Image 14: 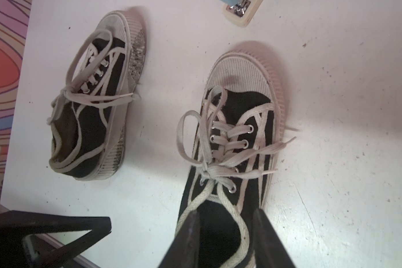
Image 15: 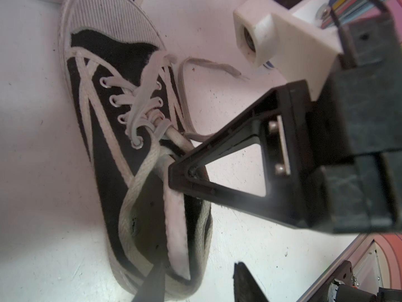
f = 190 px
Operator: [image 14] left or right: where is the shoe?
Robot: left
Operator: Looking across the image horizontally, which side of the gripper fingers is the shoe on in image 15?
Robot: left
